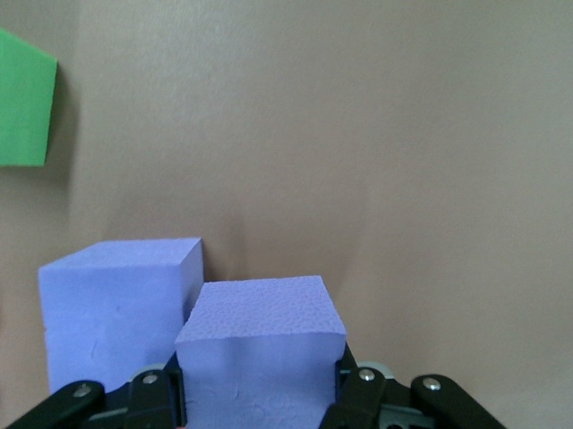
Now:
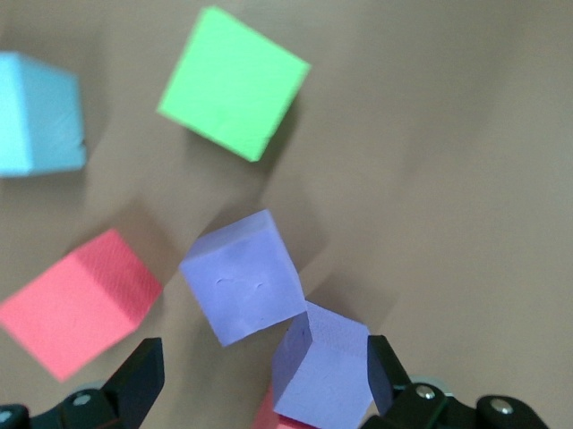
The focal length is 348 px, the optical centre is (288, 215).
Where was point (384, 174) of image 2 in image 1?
[212, 138]
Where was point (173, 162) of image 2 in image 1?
out of view
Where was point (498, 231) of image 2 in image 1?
[391, 165]
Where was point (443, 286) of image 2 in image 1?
[347, 257]
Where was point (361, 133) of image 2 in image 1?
[161, 97]
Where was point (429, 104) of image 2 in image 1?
[234, 33]
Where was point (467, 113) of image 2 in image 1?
[289, 29]
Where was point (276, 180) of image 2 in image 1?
[76, 188]
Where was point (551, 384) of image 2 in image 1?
[542, 342]
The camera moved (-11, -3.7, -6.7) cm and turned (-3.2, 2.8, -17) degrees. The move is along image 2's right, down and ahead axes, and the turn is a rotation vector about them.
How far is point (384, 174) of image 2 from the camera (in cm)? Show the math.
Match in image 1: (212, 138)
Lens distortion: small
With the camera's turn undone = (212, 138) rotated by (3.2, -2.8, 17) degrees = (222, 95)
Shift in x = 222 - 384 = -162 px
Pixels from centre = 222 - 288 = -66 px
Depth = (focal length * move right - pixels from centre * move ahead) / shift = (348 * (-11) - (-66) * (-6.7)) / (-162) = (-3828 - 442.2) / (-162) = -4270.2 / (-162) = 26.4 cm
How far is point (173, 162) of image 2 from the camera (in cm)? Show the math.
Match in image 1: out of view, so can't triangulate
Depth ~ 24.8 cm
